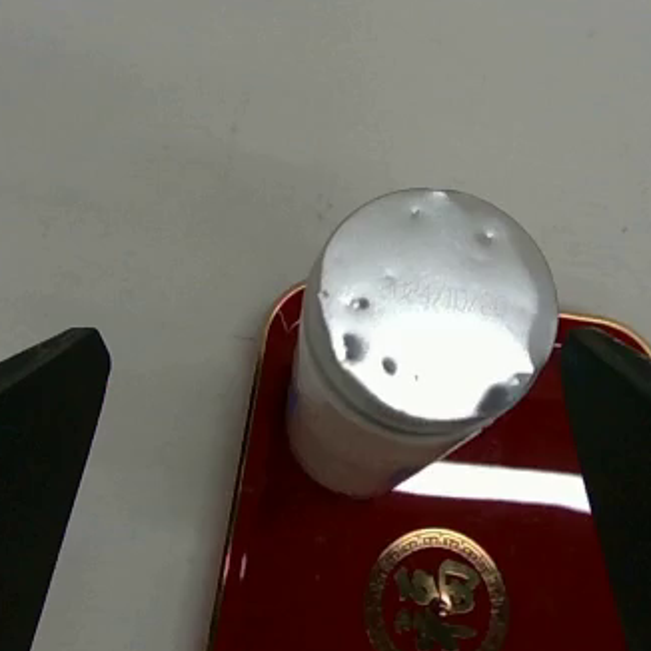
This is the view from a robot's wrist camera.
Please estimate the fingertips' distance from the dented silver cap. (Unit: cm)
3.5 cm.

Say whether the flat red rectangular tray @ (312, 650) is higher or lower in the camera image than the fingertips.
Lower.

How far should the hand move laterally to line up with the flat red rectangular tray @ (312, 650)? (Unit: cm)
Left: 1.0 cm.

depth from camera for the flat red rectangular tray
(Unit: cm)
27.9 cm.

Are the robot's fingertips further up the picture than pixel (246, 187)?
No.

